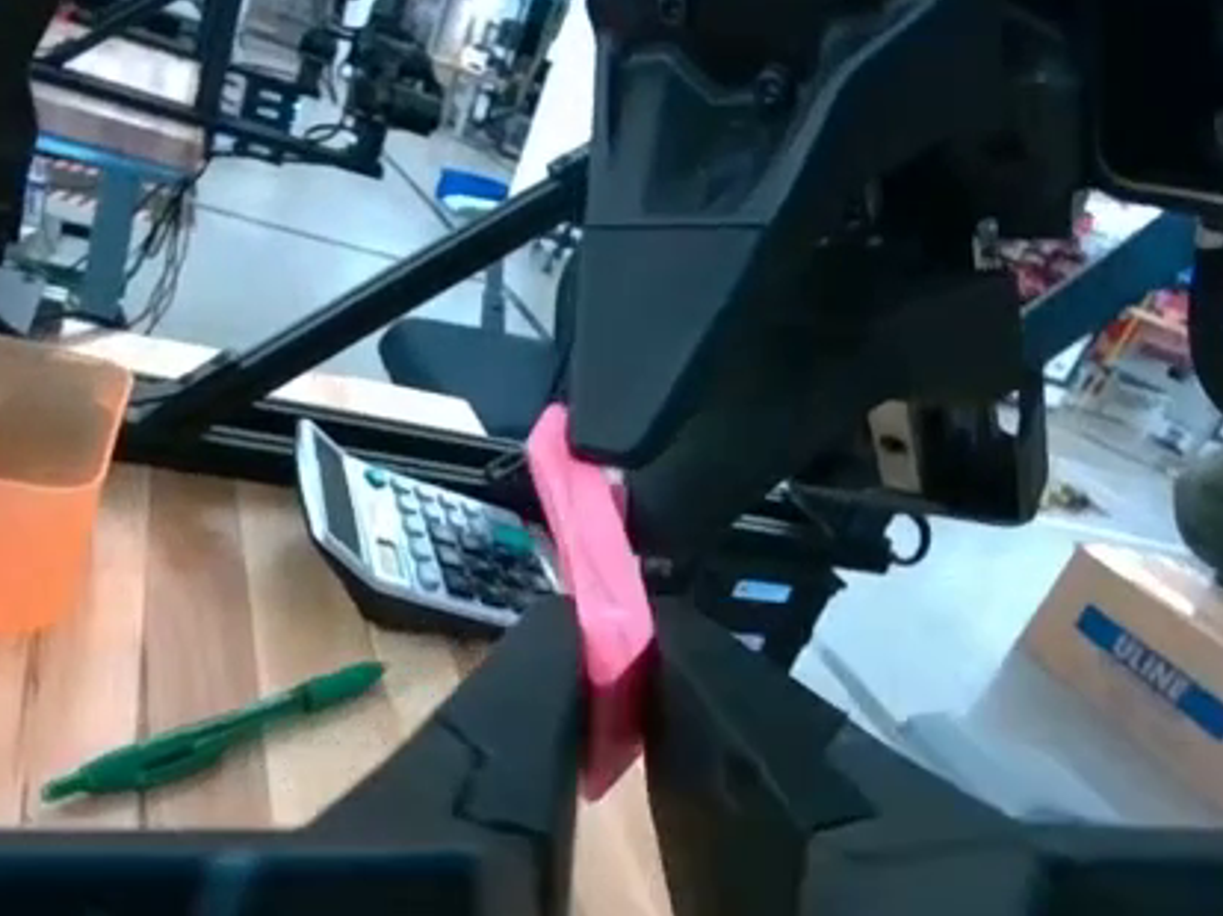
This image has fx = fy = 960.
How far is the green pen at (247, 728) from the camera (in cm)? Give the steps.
True size ≈ 13.5 cm
Endpoints: (46, 800), (380, 681)
Size in pixels = √((380 − 46)² + (800 − 681)²) = 355 px
Distance = focal length × true size ÷ size in pixels = 960 × 13.5 ÷ 355 = 36.5 cm
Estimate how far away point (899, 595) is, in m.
3.12
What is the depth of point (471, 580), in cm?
46.6
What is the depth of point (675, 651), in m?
0.09
